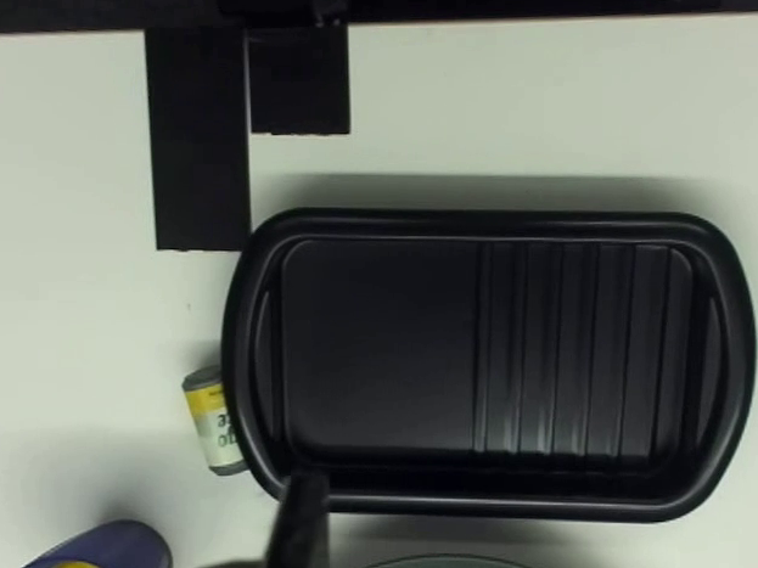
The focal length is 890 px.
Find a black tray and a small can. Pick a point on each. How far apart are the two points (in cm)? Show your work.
Black tray: pixel (488, 361), depth ≈ 46.0 cm
Small can: pixel (201, 386), depth ≈ 45.0 cm
Offset in the image plane ≈ 14.6 cm
Depth offset = 46.0 - 45.0 = 1.0 cm
Total distance = sqrt(offset in the image plane^2 + depth offset^2) = sqrt(14.6^2 + 1.0^2) = 14.6 cm
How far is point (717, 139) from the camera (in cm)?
42.9
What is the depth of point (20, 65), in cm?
44.3
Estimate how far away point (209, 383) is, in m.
0.450
